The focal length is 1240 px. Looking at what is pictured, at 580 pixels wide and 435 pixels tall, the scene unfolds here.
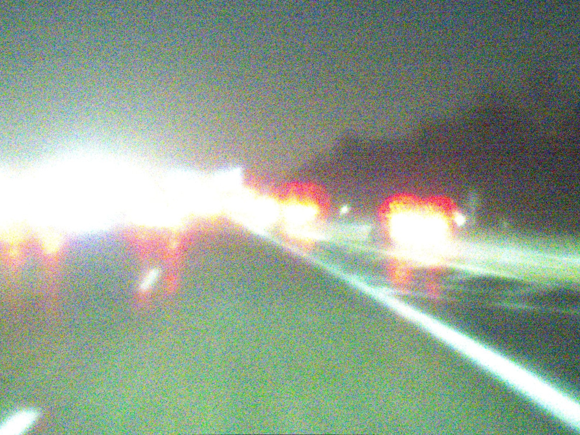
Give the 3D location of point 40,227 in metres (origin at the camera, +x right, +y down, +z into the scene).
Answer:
(-9.70, 0.38, 48.09)

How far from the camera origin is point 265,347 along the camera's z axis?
12.9 metres

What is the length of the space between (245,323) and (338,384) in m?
5.06

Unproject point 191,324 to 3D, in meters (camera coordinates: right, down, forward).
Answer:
(-1.23, 1.33, 15.51)

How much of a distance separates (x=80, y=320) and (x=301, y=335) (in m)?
3.03

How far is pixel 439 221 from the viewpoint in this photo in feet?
146

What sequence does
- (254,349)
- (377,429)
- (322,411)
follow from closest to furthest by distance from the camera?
(377,429) < (322,411) < (254,349)

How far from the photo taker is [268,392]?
9901 millimetres

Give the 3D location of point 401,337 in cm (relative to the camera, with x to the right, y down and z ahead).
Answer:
(124, 133, 1386)

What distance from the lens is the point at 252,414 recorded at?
349 inches

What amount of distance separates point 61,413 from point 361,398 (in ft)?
7.80

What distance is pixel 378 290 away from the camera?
20.8m

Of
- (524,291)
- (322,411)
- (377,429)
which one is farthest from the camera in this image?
(524,291)

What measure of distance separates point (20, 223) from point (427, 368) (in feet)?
126

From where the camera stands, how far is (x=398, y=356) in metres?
12.0

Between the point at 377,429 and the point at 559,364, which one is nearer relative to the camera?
the point at 377,429

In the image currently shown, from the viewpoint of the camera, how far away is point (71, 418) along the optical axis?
27.9 feet

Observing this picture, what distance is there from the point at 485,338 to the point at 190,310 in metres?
4.74

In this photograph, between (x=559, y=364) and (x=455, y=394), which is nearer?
(x=455, y=394)

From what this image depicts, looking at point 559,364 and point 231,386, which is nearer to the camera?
point 231,386

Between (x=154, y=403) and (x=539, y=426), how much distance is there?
281 cm

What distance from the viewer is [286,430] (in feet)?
27.1

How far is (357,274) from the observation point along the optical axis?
25.4m
